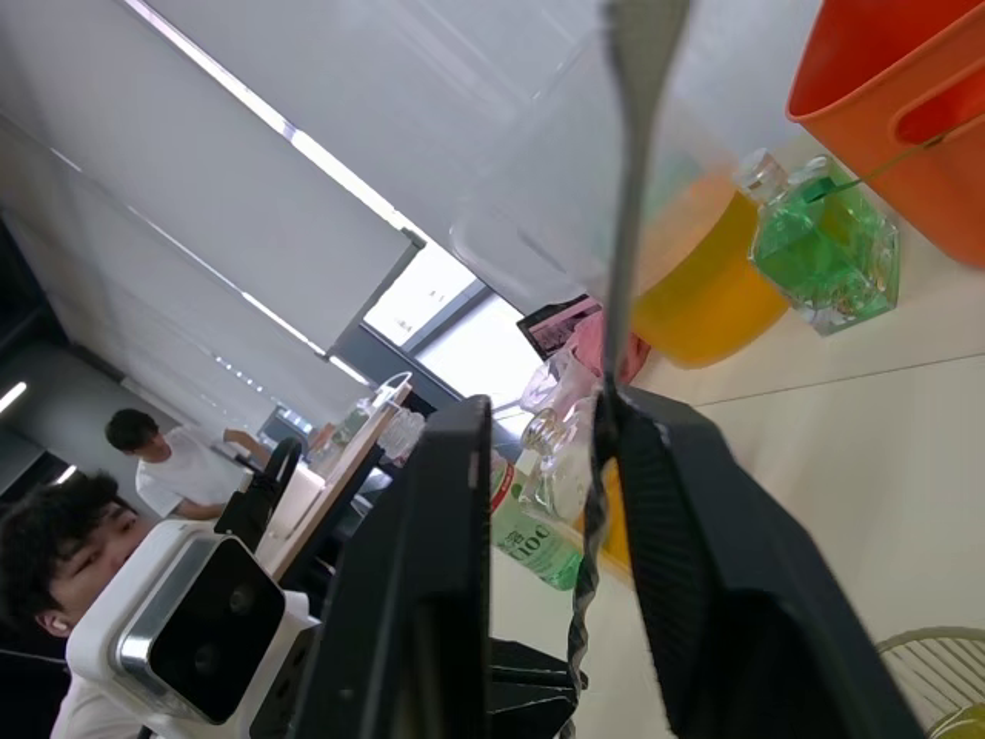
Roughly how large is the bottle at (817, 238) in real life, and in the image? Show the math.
Physical size ≈ 14.0 cm
Edges: (744, 162), (886, 310)
Apparent size = √((886 - 744)² + (310 - 162)²) = 205 px
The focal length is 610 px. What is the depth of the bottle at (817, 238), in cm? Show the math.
Depth = focal length · physical size / apparent size = 610 · 14.0 / 205 = 41.7 cm
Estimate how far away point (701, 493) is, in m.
0.067
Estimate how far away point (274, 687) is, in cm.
19.7
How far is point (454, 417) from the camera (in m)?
0.090
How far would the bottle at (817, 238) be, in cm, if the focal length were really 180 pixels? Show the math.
Depth = focal length · physical size / apparent size = 180 · 14.0 / 205 = 12.3 cm
